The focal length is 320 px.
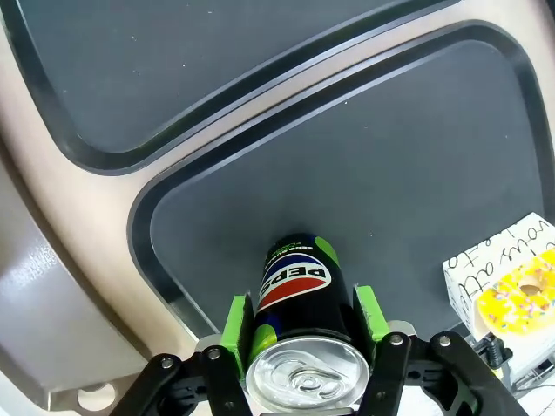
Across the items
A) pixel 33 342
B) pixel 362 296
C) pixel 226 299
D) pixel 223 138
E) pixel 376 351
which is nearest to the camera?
pixel 376 351

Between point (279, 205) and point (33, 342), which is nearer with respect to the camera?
point (279, 205)

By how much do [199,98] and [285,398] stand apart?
0.566ft

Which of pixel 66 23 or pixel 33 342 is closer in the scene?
pixel 66 23

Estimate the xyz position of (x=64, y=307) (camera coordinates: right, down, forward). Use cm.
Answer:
(-20.6, 9.5, 24.6)

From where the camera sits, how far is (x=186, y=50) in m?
0.177

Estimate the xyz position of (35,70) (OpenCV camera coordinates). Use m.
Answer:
(-0.184, -0.105, 0.172)

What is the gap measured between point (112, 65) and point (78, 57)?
3.1 cm

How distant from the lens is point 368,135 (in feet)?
0.648

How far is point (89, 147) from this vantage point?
0.644 feet

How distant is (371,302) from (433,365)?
40 millimetres

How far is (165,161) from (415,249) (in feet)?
0.639

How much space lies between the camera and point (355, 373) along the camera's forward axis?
10.5 centimetres

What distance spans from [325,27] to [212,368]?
19.1 centimetres

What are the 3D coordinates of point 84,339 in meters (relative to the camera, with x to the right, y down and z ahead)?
(-0.196, 0.133, 0.260)

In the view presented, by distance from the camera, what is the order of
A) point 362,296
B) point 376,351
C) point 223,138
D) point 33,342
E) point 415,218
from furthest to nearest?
point 33,342 → point 415,218 → point 223,138 → point 362,296 → point 376,351

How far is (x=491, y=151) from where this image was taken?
0.653 feet

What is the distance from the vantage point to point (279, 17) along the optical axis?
6.75 inches

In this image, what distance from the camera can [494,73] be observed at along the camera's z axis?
17.8 centimetres

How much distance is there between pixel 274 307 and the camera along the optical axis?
0.127 meters

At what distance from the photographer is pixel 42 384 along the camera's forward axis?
0.300 m

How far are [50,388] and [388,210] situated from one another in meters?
0.472

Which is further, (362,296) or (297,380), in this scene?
(362,296)
